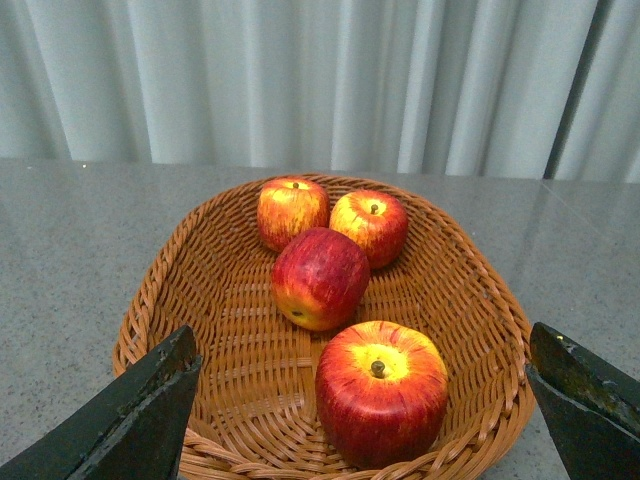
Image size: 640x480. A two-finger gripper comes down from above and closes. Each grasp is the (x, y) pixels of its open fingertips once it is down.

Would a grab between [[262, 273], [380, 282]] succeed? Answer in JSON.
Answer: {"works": true}

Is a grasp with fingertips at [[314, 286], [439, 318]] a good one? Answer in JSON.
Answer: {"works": false, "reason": "finger_hits_object"}

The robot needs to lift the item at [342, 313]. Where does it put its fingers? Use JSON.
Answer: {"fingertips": [[257, 277], [382, 283]]}

